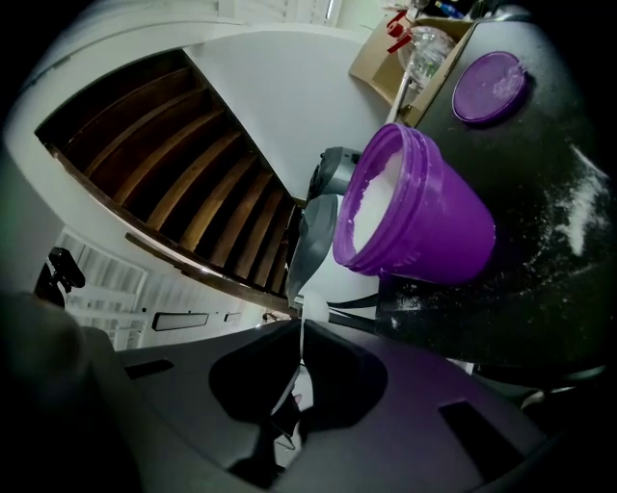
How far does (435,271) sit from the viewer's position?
11.0 centimetres

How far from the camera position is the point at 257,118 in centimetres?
100.9

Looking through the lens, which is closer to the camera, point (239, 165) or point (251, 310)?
point (239, 165)

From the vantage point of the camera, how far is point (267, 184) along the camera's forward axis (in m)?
1.453

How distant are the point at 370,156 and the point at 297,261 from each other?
43.1 cm

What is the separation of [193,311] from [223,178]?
7.317 ft

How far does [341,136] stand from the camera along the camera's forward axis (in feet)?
3.470

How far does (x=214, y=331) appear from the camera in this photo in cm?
272.0

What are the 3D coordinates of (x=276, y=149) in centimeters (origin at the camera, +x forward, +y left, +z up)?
(127.8, 29.2, 100.7)

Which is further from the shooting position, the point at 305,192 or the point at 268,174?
the point at 305,192

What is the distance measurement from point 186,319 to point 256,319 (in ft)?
9.743

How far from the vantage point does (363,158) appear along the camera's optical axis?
18.2 cm

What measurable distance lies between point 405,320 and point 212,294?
3164 mm

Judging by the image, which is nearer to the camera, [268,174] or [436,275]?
[436,275]

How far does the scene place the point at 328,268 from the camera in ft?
1.595

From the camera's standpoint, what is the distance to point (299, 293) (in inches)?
24.03

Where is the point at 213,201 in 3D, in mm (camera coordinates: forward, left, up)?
(1006, 724, 379)
